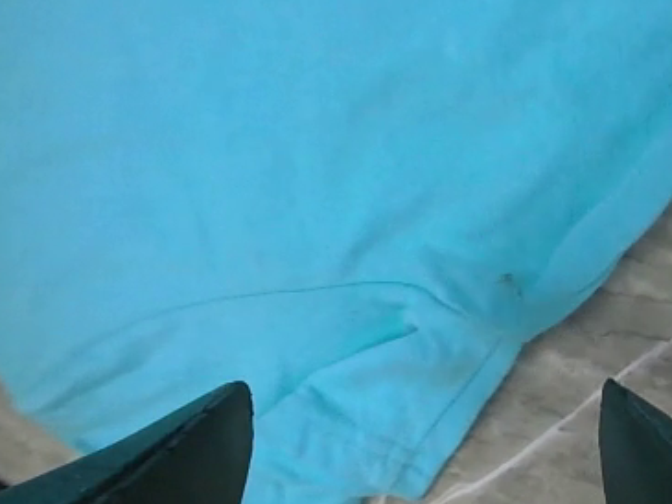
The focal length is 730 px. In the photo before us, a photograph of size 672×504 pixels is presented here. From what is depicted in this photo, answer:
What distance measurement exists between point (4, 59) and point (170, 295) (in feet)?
0.310

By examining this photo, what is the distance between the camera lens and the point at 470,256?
0.684 ft

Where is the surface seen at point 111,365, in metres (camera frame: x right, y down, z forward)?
(-0.084, 0.043, 0.285)

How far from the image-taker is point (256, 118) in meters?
0.228

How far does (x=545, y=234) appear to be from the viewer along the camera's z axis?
19.6 cm

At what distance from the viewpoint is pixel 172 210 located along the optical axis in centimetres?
25.2

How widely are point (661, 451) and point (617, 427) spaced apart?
2.8cm

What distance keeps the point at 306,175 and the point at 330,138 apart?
14mm

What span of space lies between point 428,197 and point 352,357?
6.0 centimetres

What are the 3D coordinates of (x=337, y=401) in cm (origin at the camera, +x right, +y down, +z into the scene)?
(0.1, 5.0, 24.3)

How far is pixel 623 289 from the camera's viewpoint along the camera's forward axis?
0.626 ft

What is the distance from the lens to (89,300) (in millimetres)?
280

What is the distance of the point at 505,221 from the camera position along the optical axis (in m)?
0.201

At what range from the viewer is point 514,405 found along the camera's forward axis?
0.706ft

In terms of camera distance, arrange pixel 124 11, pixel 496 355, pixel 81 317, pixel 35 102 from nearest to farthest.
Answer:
pixel 496 355 < pixel 124 11 < pixel 35 102 < pixel 81 317

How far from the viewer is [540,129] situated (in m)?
0.190

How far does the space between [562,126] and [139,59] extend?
0.133m

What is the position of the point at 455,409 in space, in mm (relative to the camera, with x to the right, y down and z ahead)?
(38, 50, 224)

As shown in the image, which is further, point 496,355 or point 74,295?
point 74,295

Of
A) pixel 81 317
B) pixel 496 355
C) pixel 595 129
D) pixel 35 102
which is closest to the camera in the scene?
pixel 595 129

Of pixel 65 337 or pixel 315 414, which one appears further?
pixel 65 337

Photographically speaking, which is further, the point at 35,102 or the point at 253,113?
the point at 35,102

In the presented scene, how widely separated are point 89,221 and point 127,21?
0.071 m
